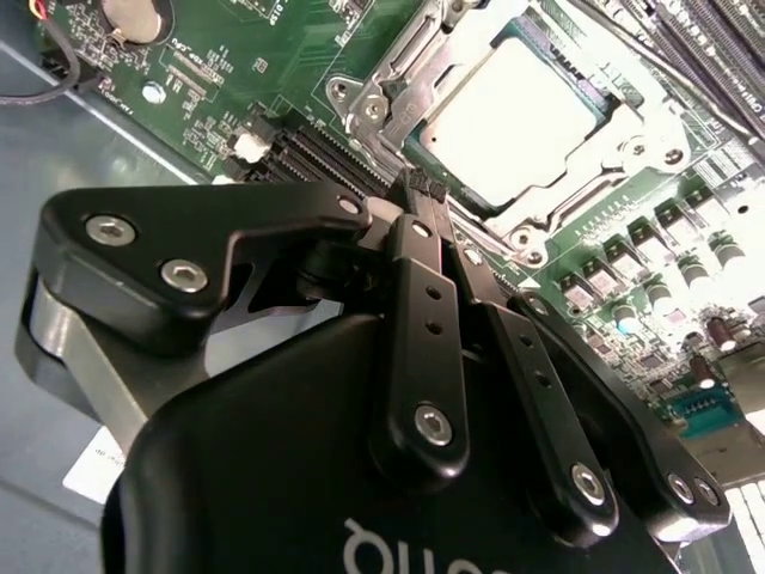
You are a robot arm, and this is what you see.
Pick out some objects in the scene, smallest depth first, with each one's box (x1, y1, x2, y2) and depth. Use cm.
1. black cable: [0, 18, 81, 106], 15.8 cm
2. green motherboard: [49, 0, 765, 436], 18.0 cm

